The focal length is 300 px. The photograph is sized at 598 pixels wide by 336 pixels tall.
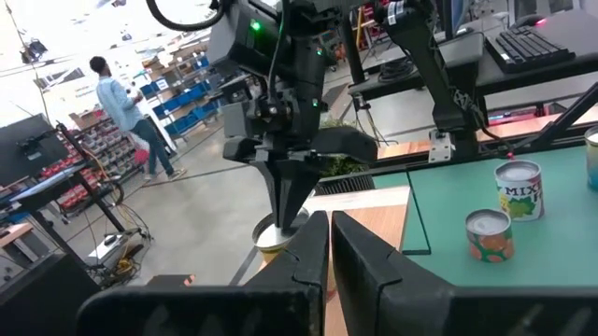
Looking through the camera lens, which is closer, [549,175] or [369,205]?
[369,205]

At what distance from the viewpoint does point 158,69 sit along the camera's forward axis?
5207mm

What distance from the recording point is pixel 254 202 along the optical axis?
297.8cm

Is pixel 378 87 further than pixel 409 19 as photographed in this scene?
Yes

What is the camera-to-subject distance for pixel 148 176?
4.999 m

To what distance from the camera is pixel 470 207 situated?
58.3 cm

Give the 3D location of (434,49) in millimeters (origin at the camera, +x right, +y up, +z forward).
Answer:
(235, 215, 535)

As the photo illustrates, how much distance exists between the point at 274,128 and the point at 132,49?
5.776 m

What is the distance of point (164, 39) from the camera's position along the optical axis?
17.192 ft

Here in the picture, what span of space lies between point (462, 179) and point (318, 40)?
49.9 centimetres

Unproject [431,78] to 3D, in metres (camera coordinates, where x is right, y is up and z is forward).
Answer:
(0.250, 0.178, 0.582)

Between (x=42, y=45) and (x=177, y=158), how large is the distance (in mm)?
2423

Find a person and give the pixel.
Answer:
(120,104)

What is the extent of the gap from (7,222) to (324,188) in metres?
3.211

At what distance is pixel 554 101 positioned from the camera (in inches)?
69.11

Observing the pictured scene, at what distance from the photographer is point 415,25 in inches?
19.80

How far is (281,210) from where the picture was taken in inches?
12.87
